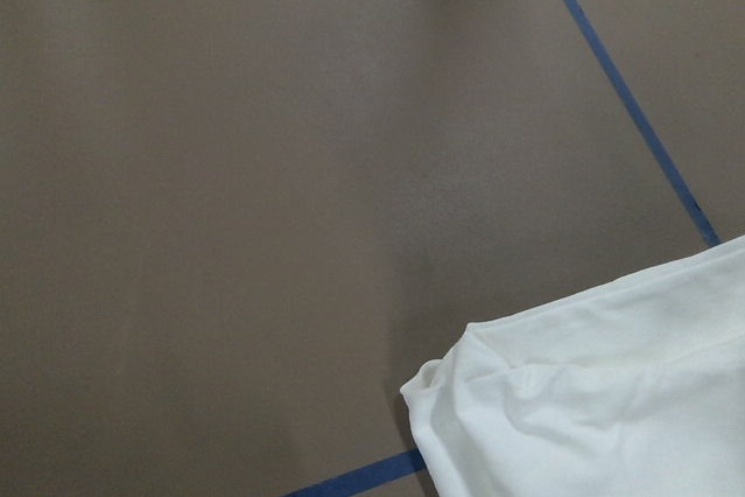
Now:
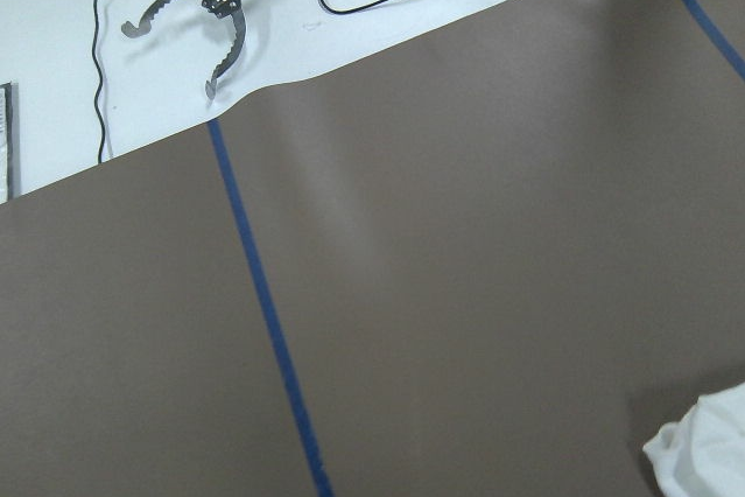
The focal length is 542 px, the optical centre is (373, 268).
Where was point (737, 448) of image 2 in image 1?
[503, 389]
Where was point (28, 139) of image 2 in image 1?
out of view
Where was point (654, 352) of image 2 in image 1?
[428, 276]
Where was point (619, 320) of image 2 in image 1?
[395, 235]
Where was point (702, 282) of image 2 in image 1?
[490, 205]
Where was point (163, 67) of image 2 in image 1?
out of view
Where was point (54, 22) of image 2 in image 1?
out of view
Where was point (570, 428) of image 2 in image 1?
[316, 358]
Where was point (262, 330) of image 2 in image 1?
out of view
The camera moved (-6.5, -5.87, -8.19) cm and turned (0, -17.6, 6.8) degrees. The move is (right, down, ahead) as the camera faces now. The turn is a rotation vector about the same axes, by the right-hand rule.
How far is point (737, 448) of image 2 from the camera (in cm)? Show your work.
Match in image 1: (503, 389)
Lens distortion: small
With the camera's turn undone = (503, 389) rotated by (0, 17.6, -6.8) degrees = (716, 377)
Disparity in y = 377 - 448 = -71 px
Pixels from centre = 377 - 268 = 109 px
Depth = (focal length × move down - pixels from centre × move ahead) / disparity = (542 × (-5.87) - 109 × (-8.19)) / (-71) = (-3181.54 - (-892.71)) / (-71) = -2288.83 / (-71) = 32.2 cm
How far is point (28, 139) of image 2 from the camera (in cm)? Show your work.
Match in image 1: out of view, so can't triangulate
Estimated depth ≈ 65.0 cm
